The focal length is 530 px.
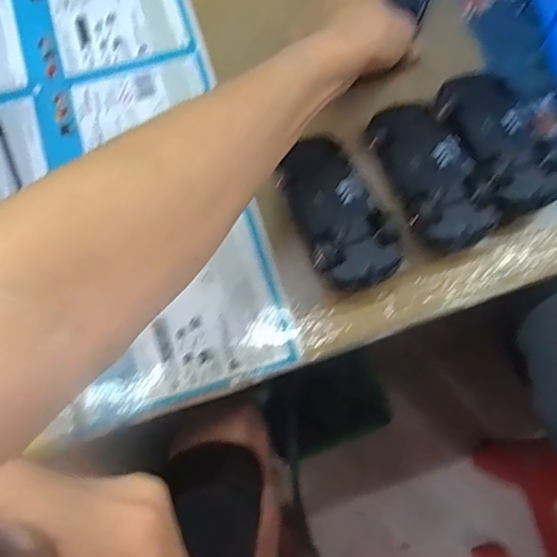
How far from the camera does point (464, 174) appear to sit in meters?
0.393

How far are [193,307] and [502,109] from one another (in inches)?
11.39

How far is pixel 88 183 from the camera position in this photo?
23.1 cm

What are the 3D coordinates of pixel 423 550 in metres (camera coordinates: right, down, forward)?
(0.278, 0.523, 0.971)

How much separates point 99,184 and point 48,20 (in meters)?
0.356

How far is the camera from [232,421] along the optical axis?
0.661m

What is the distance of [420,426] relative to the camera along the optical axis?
1.064 m

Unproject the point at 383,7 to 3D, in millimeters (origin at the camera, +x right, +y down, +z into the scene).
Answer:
(77, -196, 389)

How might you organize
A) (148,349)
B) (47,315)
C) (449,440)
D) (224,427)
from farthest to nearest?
(449,440)
(224,427)
(148,349)
(47,315)

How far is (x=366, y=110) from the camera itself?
45.1 cm

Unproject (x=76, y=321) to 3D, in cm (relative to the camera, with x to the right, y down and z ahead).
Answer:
(-8.3, 1.8, 22.6)

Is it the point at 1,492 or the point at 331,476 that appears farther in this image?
the point at 331,476

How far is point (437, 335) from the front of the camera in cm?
107.6

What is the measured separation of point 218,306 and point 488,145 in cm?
24.2

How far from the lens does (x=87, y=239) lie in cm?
22.5

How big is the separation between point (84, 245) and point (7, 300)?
0.036 m

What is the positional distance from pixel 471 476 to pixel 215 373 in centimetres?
79.4

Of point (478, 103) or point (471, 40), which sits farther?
point (471, 40)

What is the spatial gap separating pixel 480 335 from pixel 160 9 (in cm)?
81.6

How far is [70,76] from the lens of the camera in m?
0.483

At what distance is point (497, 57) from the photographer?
466mm

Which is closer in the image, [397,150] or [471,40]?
[397,150]

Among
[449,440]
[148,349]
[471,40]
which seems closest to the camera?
[148,349]
